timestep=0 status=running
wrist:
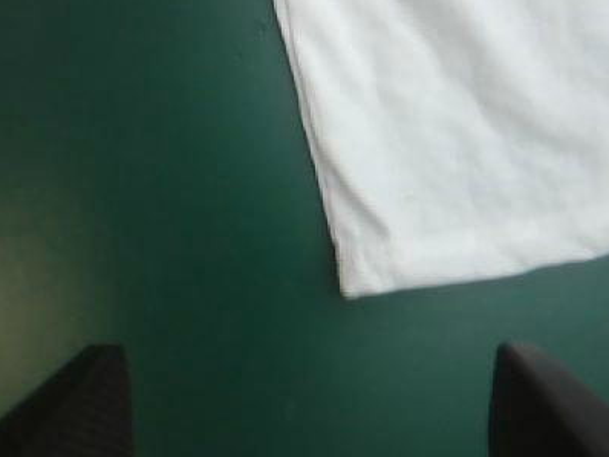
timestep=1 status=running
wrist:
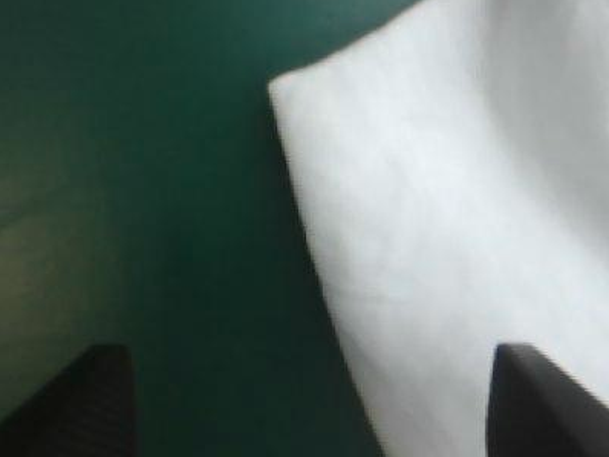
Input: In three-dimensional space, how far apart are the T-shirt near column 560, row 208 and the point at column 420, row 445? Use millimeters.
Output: 56 mm
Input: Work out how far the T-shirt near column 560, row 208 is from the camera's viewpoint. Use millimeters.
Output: 152 mm
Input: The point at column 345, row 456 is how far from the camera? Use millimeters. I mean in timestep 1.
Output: 161 mm
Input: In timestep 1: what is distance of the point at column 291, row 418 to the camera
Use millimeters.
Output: 161 mm
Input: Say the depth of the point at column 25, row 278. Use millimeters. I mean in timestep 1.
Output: 155 mm
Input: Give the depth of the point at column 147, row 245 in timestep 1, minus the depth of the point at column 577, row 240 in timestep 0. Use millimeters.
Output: -129 mm
